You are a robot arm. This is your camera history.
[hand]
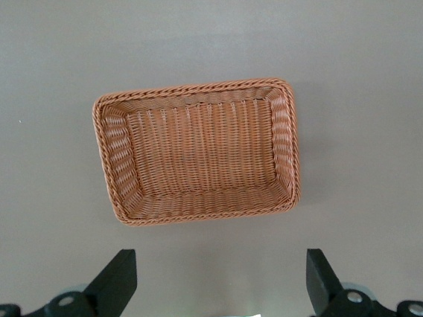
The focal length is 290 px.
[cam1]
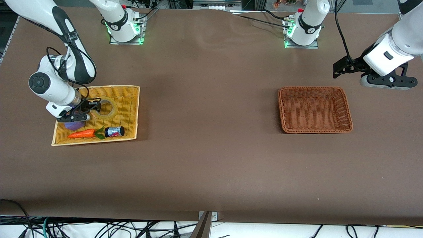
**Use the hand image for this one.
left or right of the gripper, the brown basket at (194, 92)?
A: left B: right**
A

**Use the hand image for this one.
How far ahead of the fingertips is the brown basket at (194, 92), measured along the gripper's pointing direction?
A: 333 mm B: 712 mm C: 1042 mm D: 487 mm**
A

